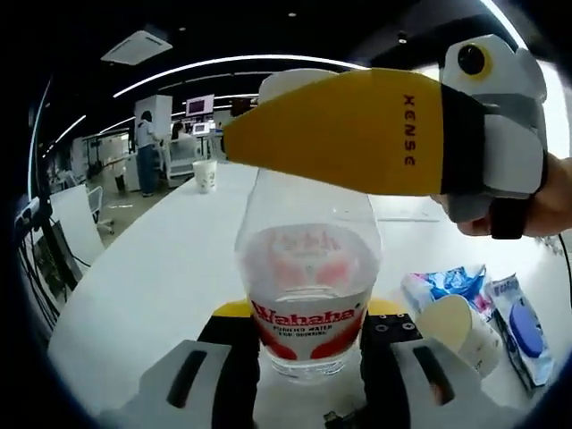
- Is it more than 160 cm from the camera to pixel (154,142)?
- Yes
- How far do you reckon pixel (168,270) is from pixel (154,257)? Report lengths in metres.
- 0.047 m
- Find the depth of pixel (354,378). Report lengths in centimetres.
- 10.9 cm
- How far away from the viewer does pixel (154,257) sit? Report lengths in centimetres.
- 21.4 cm
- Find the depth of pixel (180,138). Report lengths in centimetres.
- 191.2 cm
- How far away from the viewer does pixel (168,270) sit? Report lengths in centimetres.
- 20.0 cm
